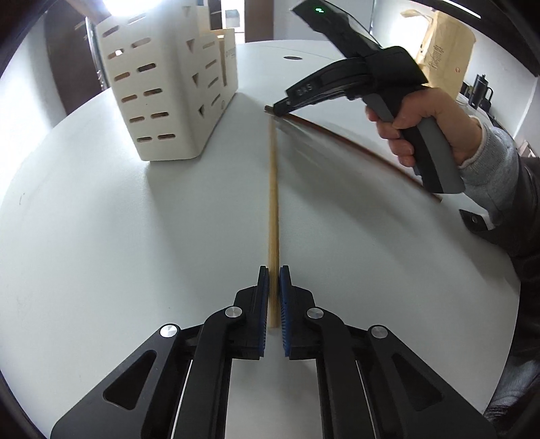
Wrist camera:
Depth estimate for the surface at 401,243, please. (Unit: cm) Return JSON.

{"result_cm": 15}

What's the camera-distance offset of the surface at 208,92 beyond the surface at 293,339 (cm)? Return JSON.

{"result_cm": 12}

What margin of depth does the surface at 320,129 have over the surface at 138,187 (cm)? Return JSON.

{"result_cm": 6}

